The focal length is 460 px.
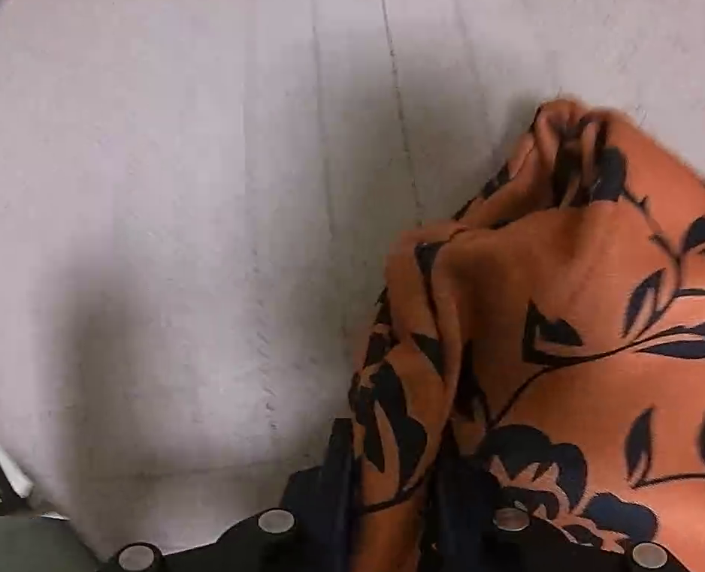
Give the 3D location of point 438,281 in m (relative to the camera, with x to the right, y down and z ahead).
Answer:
(0.020, -0.001, 0.106)

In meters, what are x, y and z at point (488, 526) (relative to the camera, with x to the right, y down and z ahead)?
(0.025, 0.045, 0.075)

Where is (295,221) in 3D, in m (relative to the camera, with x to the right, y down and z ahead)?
(-0.021, -0.024, 0.168)

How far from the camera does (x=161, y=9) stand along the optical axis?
204 mm

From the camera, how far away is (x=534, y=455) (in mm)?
93

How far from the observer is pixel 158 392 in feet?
0.60

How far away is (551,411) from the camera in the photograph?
9.4 centimetres

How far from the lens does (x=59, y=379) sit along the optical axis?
0.21m

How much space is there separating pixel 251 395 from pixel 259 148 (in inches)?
3.77

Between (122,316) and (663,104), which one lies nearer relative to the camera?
(663,104)

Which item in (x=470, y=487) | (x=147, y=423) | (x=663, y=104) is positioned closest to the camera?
(x=470, y=487)

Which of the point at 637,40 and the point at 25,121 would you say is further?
the point at 25,121

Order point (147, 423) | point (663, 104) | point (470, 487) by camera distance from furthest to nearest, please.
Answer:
1. point (147, 423)
2. point (663, 104)
3. point (470, 487)

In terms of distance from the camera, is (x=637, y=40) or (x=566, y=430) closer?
(x=566, y=430)

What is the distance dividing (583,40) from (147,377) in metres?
0.23

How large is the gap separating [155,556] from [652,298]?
118mm

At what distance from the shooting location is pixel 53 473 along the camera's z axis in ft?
0.71

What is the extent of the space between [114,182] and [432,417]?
0.615 ft

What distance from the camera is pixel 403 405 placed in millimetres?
98

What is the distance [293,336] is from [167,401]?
0.225ft

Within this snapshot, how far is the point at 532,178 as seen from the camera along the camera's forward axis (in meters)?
0.12

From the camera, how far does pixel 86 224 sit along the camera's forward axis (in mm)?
206
